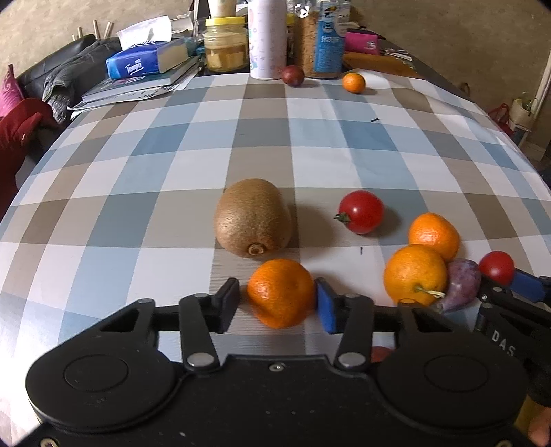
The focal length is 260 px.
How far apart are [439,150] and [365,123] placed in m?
0.105

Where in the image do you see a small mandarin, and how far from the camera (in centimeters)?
(281, 292), 13.2 centimeters

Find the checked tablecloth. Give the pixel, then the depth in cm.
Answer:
(172, 165), 24.8 cm

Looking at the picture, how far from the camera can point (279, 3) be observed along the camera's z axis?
28.7 centimetres

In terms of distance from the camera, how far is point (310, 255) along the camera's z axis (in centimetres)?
18.4

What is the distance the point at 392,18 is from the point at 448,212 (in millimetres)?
1539

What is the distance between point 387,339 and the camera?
13.9cm

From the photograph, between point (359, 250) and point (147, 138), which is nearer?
point (359, 250)

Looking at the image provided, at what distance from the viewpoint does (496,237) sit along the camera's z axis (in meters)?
0.192

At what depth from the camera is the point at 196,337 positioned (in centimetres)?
7.0

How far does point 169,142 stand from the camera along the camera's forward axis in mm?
275

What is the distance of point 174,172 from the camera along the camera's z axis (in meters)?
0.241

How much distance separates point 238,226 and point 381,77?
16.51 inches

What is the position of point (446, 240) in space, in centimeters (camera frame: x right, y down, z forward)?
(11.8, 1.2, 15.1)

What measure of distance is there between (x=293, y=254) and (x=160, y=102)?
0.340m

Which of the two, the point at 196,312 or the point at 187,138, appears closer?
the point at 196,312

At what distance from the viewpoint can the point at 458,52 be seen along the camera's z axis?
43.34 inches

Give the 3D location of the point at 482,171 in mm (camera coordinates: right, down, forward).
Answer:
(274, -70, 256)

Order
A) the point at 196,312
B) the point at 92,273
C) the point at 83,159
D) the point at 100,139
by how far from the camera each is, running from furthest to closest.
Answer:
the point at 100,139 → the point at 83,159 → the point at 92,273 → the point at 196,312
